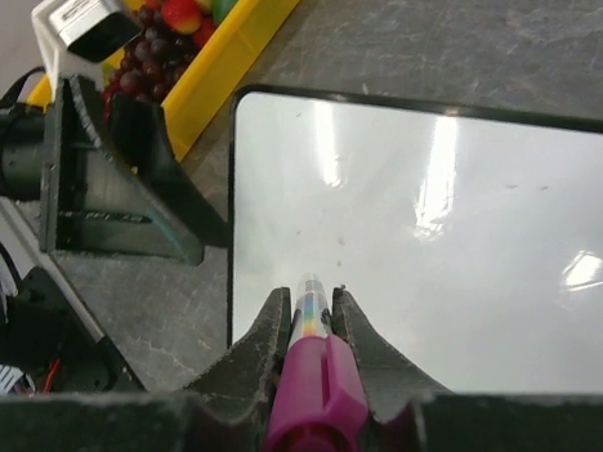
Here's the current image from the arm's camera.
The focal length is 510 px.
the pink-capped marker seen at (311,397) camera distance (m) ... 0.074
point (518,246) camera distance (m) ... 0.225
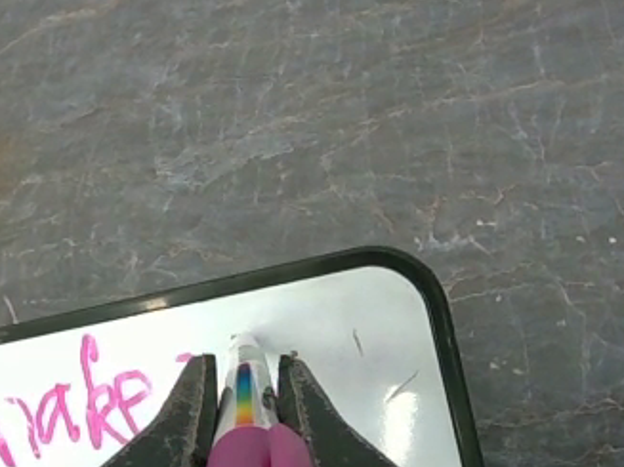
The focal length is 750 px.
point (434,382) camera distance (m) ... 0.208
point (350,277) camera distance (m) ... 0.212
